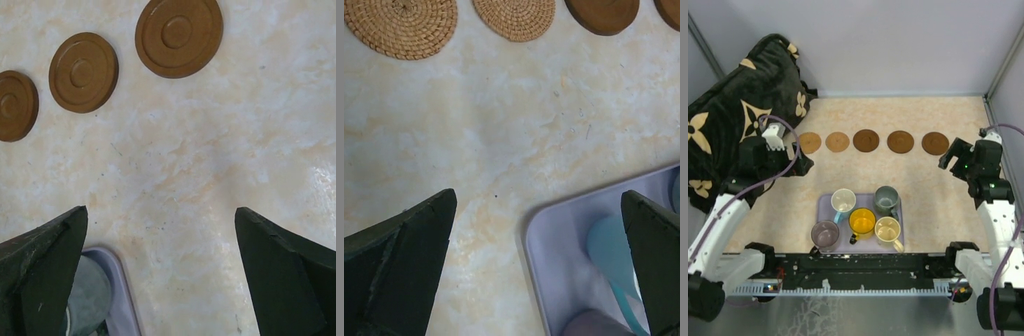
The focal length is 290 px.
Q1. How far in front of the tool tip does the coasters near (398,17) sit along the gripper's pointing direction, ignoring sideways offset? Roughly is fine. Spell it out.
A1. Eight inches

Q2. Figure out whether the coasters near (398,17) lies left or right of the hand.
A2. Left

